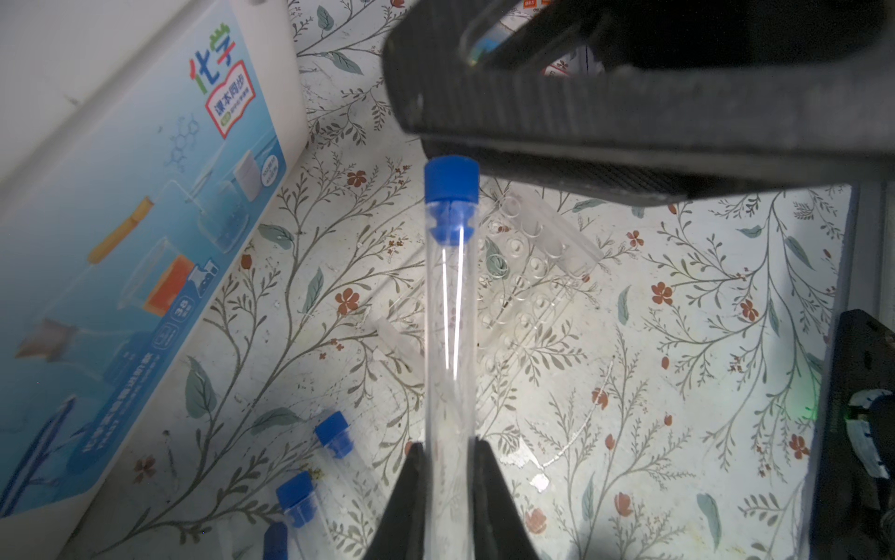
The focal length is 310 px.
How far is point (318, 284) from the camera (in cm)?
20.5
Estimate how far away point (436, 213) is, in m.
0.082
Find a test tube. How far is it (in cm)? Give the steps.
Location: (452, 171)
Opposite edges: (426, 357), (475, 357)
Size in the image = 475 - 426 = 49 px
True size ~ 1.4 cm
Distance = focal length * true size / size in the image = 310 * 1.4 / 49 = 8.9 cm
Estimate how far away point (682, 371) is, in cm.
22.7
